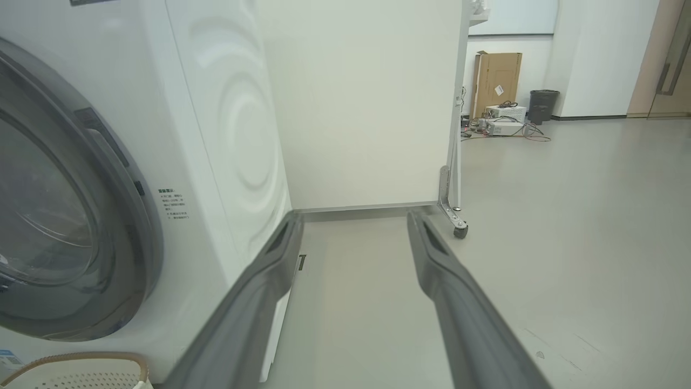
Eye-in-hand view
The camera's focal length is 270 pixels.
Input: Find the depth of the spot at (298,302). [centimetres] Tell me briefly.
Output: About 75.0 centimeters.
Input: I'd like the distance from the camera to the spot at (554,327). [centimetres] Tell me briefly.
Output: Maybe 60.0 centimeters.
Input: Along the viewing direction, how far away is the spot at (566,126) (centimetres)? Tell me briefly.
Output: 229.3 centimeters.
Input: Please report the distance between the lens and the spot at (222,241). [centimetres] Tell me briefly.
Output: About 39.7 centimeters.
